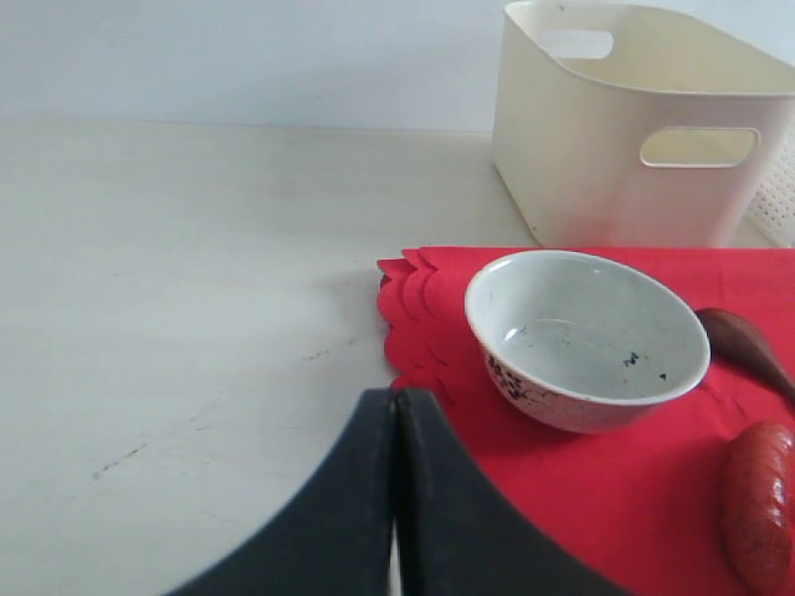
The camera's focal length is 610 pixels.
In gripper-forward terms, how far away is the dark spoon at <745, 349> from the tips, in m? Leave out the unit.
0.230
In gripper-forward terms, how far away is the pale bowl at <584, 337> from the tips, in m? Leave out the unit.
0.233
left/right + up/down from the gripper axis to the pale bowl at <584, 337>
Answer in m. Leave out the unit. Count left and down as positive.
(-0.113, 0.097)
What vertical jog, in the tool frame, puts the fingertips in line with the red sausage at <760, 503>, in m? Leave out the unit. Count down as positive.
0.117
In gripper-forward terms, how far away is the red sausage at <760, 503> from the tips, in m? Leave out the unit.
0.114
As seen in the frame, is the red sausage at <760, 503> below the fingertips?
yep
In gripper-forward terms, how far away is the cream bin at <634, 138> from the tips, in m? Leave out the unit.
0.293
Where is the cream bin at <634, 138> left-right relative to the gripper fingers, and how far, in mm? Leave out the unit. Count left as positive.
-149
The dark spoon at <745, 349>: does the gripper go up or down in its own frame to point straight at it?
down
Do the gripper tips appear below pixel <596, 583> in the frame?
nope
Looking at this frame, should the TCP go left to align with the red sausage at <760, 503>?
nope
